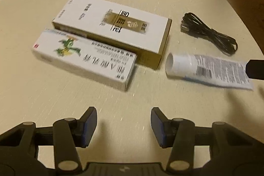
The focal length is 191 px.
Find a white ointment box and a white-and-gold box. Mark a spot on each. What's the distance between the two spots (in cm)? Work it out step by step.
White ointment box: at (86, 60), depth ≈ 21.4 cm
White-and-gold box: at (111, 26), depth ≈ 22.6 cm
Difference in the image plane ≈ 4.9 cm
Depth difference = 22.6 - 21.4 = 1.2 cm
Total distance = √(difference in the image plane² + depth difference²) = √(4.9² + 1.2²) = 5.0 cm
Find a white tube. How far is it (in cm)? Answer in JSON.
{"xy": [206, 68], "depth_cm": 22.4}
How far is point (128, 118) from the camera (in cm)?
21.0
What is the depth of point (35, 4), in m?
0.295
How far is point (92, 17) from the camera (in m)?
0.233
